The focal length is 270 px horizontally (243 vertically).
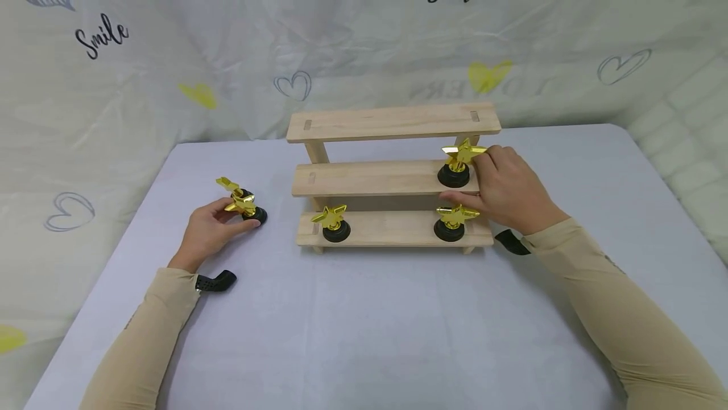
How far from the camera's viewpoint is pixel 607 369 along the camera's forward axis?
0.34m

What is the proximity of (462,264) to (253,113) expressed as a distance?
54.7 centimetres

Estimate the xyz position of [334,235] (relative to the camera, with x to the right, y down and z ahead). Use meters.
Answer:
(-0.034, 0.052, 0.420)

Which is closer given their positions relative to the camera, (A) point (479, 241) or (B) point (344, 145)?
(A) point (479, 241)

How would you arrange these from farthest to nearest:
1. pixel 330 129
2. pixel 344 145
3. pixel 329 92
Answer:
pixel 344 145, pixel 329 92, pixel 330 129

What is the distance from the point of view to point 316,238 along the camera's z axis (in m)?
0.42

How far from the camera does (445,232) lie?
395 millimetres

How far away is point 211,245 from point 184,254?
0.04 meters

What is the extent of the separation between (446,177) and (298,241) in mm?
248

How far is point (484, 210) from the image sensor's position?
1.221 ft

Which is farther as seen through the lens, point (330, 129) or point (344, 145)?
point (344, 145)

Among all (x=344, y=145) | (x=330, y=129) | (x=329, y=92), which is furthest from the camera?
(x=344, y=145)

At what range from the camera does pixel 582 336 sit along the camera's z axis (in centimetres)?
34.7

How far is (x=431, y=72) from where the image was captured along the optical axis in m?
0.52

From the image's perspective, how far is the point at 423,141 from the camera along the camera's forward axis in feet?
2.10

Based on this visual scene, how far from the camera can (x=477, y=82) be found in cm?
52.5

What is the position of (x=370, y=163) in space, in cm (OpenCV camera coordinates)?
(2.4, -7.2, 42.3)

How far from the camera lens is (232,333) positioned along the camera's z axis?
0.41 metres

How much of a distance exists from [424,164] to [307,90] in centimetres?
33.5

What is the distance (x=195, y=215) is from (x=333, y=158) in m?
0.32

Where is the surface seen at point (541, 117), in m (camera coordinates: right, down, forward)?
(0.411, -0.214, 0.592)

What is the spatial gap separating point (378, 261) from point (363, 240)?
5.2cm
